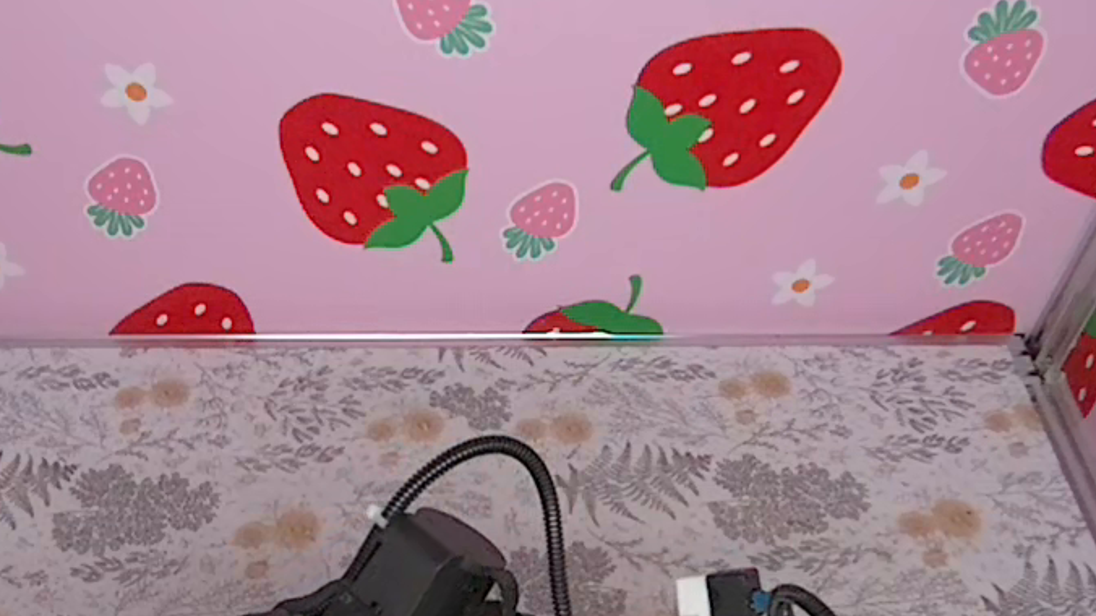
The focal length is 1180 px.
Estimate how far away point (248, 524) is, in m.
1.098
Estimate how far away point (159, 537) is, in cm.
108.9
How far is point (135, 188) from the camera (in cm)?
113.2
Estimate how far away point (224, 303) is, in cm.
124.6
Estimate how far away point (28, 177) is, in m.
1.114
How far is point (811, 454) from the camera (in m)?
1.152
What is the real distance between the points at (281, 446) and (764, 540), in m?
0.466
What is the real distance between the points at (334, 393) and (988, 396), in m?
0.663
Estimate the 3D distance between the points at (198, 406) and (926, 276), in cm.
75.5
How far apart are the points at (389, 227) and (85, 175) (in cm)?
29.5
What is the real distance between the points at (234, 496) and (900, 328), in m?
0.736
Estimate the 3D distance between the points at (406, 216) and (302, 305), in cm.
16.0
